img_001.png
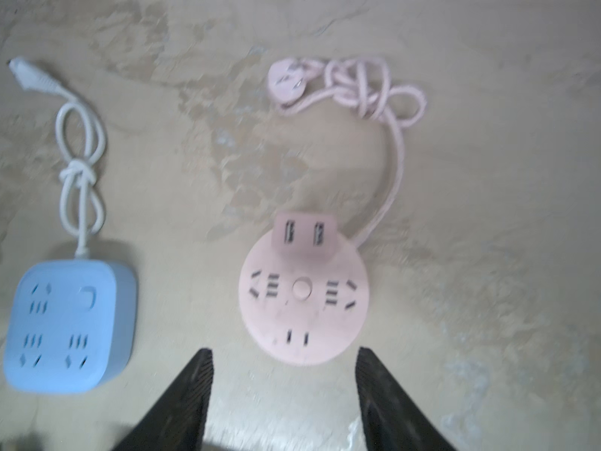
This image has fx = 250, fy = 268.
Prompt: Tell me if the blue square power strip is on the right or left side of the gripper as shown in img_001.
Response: left

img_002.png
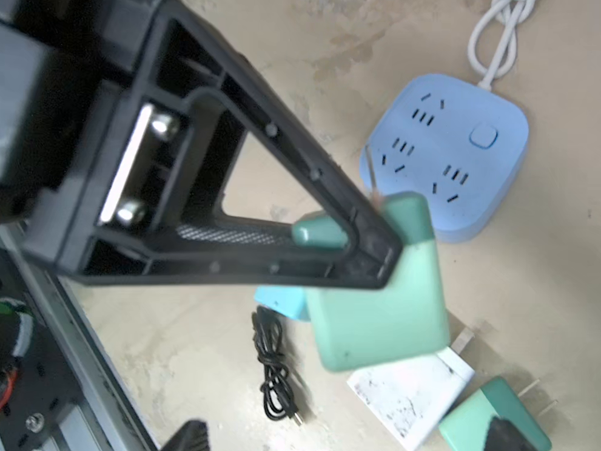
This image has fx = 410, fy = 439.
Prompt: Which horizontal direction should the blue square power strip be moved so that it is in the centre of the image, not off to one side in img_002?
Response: left

